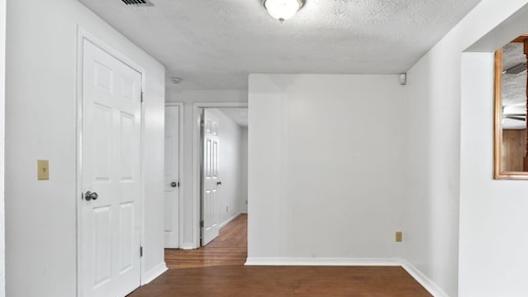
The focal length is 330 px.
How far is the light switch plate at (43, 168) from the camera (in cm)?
189.1
